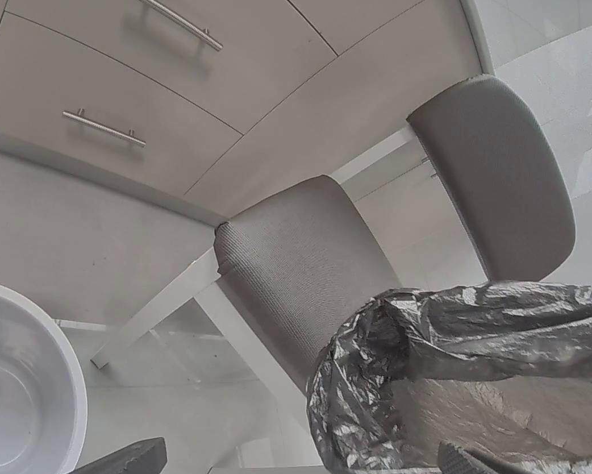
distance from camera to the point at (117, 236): 61.6 cm
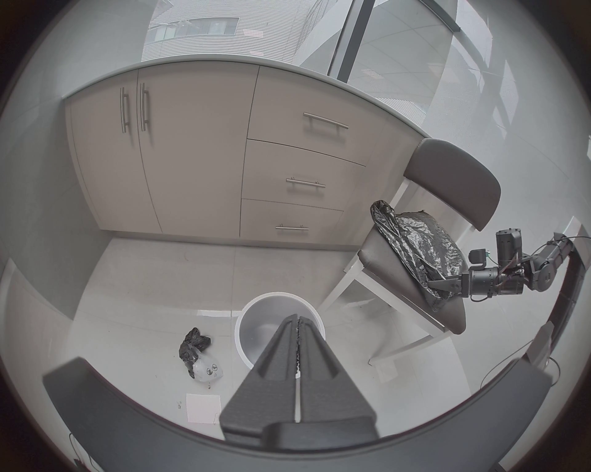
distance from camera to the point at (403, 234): 43.7 cm
